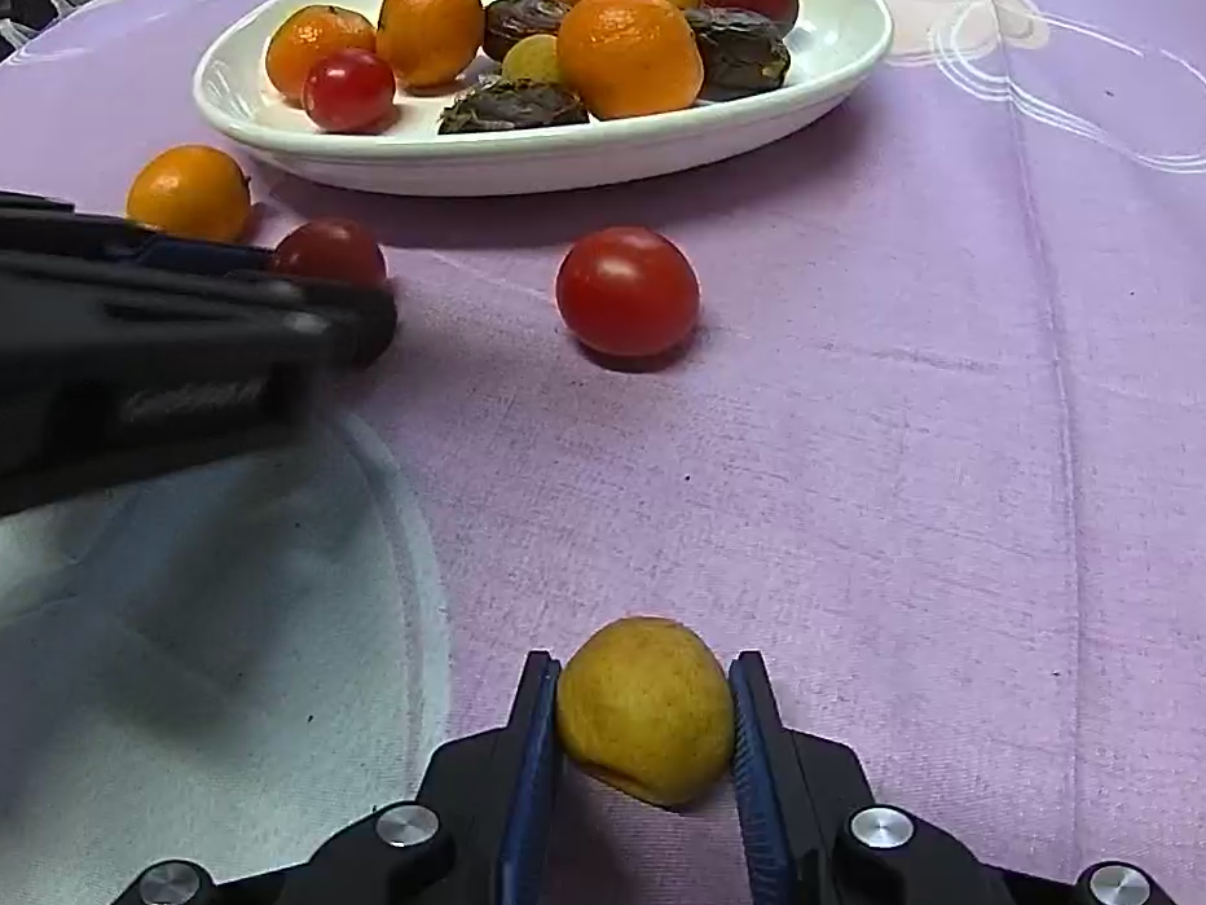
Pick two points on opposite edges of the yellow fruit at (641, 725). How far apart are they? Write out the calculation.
Physical size ≈ 2.5 cm
Endpoints: (611, 787), (690, 630)
Size in the image = sqrt((690 - 611)^2 + (787 - 630)^2) = 176 px
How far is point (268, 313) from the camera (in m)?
0.108
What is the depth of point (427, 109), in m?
0.249
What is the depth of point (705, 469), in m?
0.160
